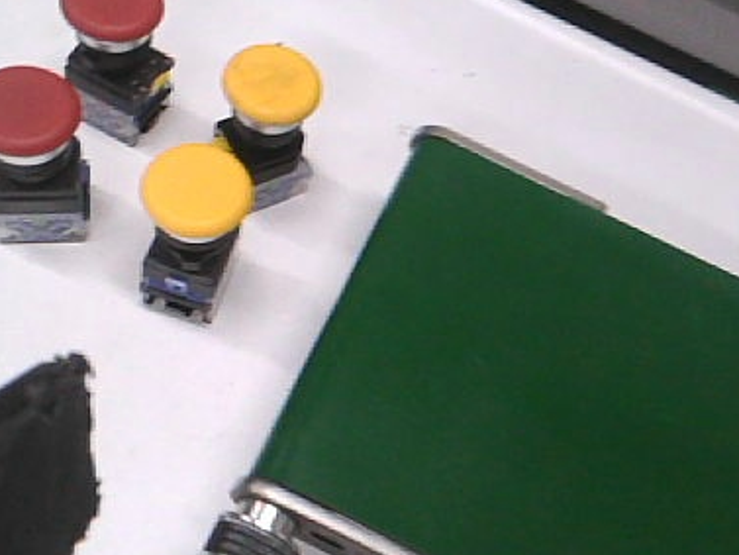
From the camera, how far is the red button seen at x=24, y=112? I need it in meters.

0.334 m

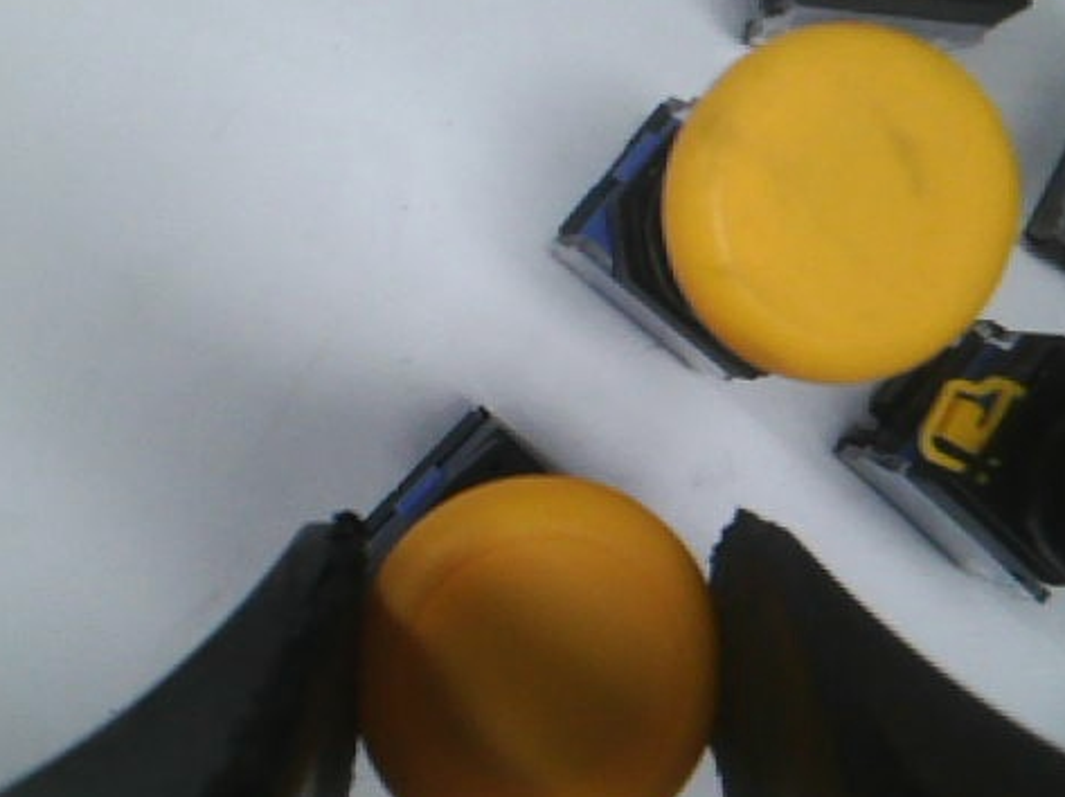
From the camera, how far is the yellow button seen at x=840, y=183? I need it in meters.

0.115 m

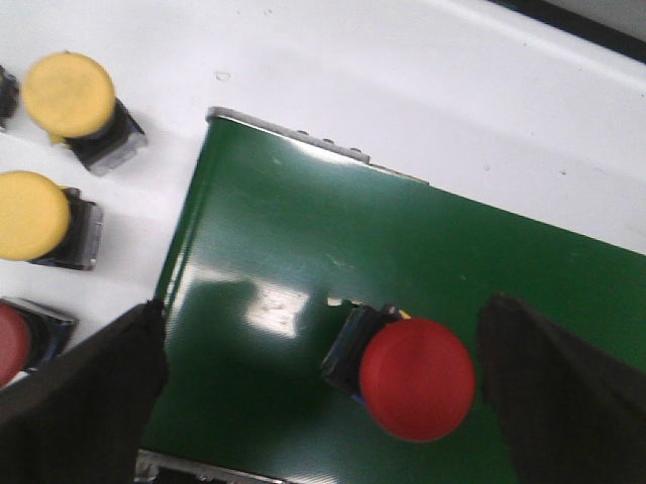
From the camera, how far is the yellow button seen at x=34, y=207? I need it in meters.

0.208 m

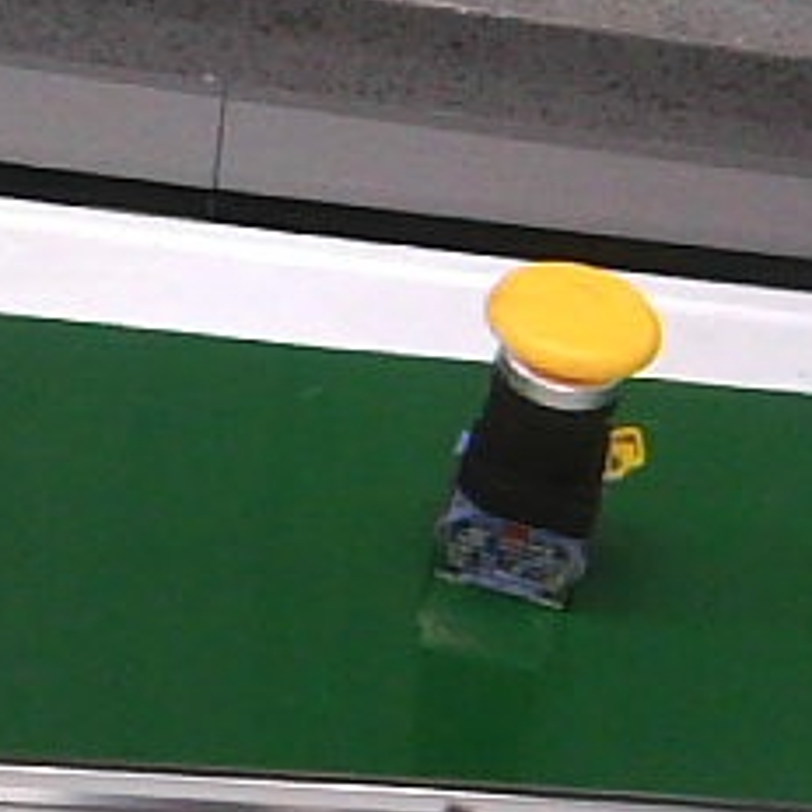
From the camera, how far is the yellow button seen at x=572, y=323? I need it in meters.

0.361 m

